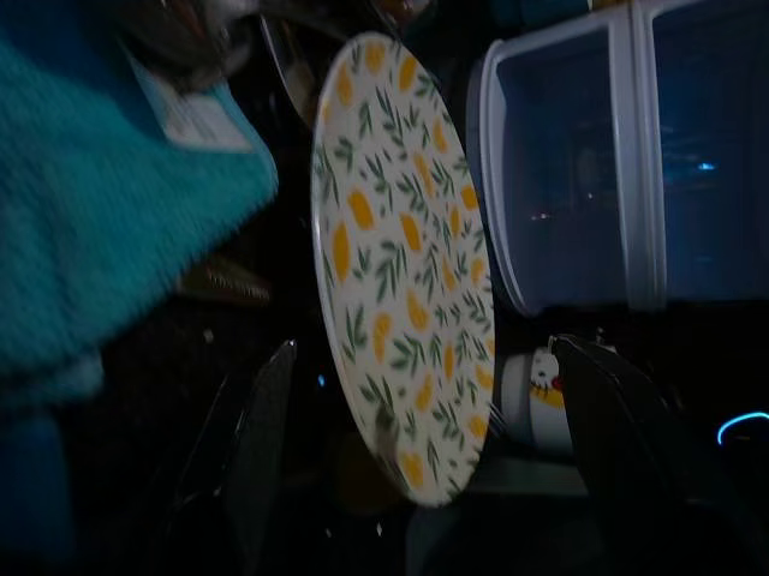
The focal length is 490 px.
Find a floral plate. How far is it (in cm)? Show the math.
Position in the image: (397, 275)
Edges: (368, 33), (436, 506)
Span in pixels = √((436 - 368)² + (506 - 33)²) = 478 px
True span ≈ 19.0 cm
Distance from the camera = focal length · true span / span in pixels = 490 · 19.0 / 478 = 19.5 cm
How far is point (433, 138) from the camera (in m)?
0.269
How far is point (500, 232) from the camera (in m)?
0.362
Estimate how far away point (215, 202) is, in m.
0.116
